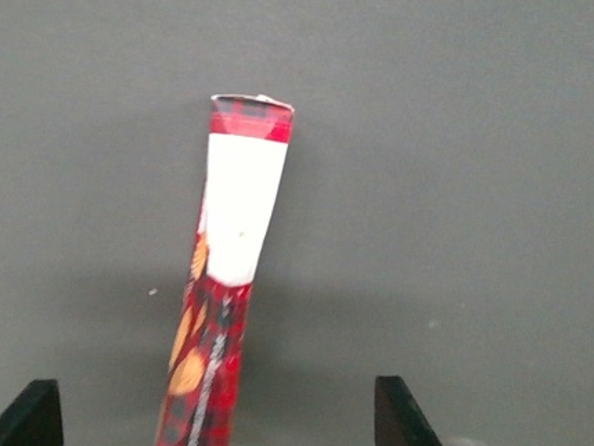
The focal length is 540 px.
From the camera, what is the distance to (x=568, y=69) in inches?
14.85

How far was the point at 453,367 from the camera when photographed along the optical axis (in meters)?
0.413

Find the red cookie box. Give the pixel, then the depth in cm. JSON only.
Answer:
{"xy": [223, 341], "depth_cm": 27.5}

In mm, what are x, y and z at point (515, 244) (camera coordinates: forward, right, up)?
(398, 156, -15)

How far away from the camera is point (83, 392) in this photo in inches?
15.35

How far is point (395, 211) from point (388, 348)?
4.05 inches

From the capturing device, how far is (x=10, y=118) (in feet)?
1.139

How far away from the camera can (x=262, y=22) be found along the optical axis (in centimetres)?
35.2

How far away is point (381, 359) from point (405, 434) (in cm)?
29.5

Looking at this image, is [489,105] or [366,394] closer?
[489,105]

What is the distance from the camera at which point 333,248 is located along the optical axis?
1.269 feet

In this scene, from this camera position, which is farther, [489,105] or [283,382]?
[283,382]

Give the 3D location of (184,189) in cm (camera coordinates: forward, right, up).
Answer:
(36.8, -7.8, 2.4)

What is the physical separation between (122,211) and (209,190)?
12.2 cm

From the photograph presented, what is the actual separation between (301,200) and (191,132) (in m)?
0.089

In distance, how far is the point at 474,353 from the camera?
412 millimetres

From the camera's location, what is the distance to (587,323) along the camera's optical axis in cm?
41.5

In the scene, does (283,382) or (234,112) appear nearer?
(234,112)
